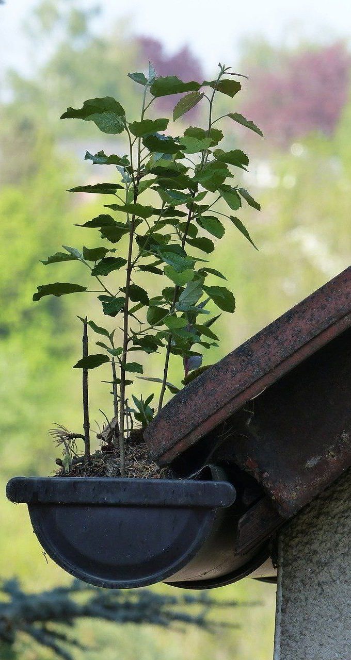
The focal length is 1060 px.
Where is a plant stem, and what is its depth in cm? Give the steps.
Position in the image: (126, 293)
Endpoints: (121, 475), (145, 87)
Size in the image = sqrt((145 - 121)**2 + (475 - 87)**2) = 389 px
Actual size ~ 28.3 cm
Distance = focal length * actual size / size in the image = 1060 * 28.3 / 389 = 77.1 cm
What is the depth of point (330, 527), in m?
0.77
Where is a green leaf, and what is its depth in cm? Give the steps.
Position in the image: (100, 114)
Endpoints: (66, 109), (125, 118)
Size in the image = sqrt((125 - 66)**2 + (118 - 109)**2) = 60 px
Actual size ~ 4.2 cm
Distance = focal length * actual size / size in the image = 1060 * 4.2 / 60 = 74.2 cm
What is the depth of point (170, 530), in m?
0.68
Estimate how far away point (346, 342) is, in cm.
74.7
